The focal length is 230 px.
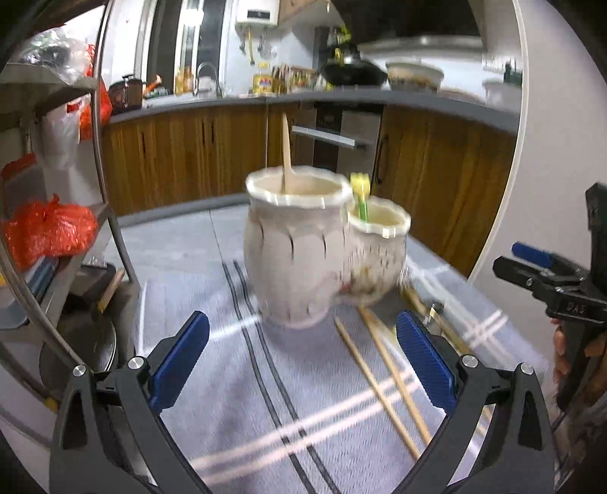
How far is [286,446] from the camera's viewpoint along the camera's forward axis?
0.123 m

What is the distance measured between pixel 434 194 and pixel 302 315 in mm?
471

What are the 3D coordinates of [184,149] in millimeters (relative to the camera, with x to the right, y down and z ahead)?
(-741, -635, 1268)

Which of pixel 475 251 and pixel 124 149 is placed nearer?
pixel 475 251

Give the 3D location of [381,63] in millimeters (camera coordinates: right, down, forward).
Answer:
(507, -1160, 1049)

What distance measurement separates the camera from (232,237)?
1.311m

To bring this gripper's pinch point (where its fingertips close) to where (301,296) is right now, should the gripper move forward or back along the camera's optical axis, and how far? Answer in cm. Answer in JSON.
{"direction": "forward", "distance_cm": 5.3}

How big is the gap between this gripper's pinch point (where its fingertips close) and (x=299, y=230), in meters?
0.055

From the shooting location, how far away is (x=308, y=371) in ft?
0.596

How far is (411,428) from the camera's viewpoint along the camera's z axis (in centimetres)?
13.1

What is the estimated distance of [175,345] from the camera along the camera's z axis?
0.255 feet

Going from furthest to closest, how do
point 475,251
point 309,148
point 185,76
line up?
1. point 185,76
2. point 309,148
3. point 475,251

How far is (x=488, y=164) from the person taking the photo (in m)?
0.337

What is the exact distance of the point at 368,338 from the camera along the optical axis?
0.214 metres

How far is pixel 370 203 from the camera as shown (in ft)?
0.842

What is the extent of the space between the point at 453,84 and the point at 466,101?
742 mm

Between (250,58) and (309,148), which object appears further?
(250,58)

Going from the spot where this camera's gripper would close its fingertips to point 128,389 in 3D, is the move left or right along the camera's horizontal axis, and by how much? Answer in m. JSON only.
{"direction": "left", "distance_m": 0.054}

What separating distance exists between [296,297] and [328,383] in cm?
7.9

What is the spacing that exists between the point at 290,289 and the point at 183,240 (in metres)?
1.276

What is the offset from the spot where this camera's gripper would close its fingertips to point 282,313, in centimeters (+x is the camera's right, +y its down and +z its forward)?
(-1.7, 2.3, 7.4)

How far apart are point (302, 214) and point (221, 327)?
0.140 metres

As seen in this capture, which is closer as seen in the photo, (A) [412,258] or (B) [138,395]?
(B) [138,395]

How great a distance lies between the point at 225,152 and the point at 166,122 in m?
0.458

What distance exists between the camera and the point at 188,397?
0.146 meters

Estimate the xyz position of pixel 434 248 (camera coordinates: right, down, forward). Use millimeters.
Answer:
(338, -1, 521)

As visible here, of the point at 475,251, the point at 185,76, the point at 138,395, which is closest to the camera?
the point at 138,395
